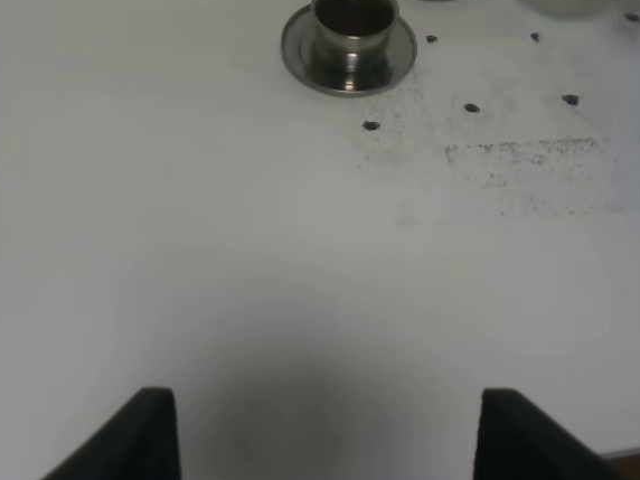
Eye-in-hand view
Operator: From where the camera is, is the spot at (542, 40) the more distant one compared to the spot at (403, 369)? Return a boolean.
Robot: true
Operator: closer one? the spot at (282, 87) / the spot at (356, 319)
Robot: spot at (356, 319)
Operator: what depth is the spot at (282, 288) at
I need it in centimetres. Leave out the unit.
Robot: 37.9
Operator: depth of the spot at (388, 170)
I need it in centimetres. Leave out the unit.
Robot: 42.8
Operator: The spot at (282, 288) and the spot at (542, 40): distance? I need it in centimetres. Leave out the unit.
Robot: 28.0
Operator: Kindly provide the distance between the spot at (313, 172) and the spot at (356, 319). I need it in centimetres. Leave out the unit.
Robot: 10.3
Operator: Checking: how far is the spot at (313, 172) from my camera right now? I need it in centimetres. Leave out the unit.
Robot: 42.4
